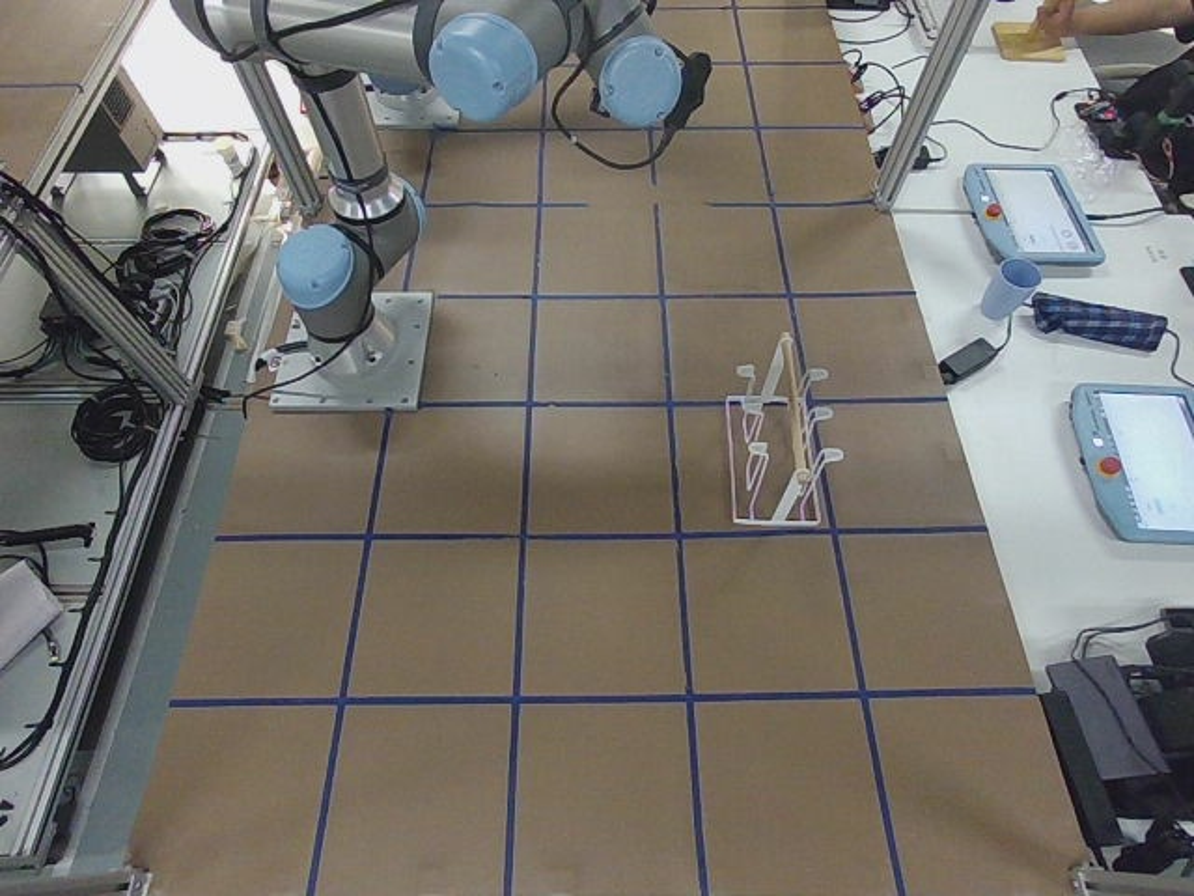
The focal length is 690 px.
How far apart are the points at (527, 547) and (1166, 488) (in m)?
1.07
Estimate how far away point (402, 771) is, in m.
0.91
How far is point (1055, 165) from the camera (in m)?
1.57
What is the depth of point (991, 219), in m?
1.45
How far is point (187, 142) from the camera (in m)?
2.50
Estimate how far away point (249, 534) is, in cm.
106.6
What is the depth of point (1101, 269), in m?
1.42
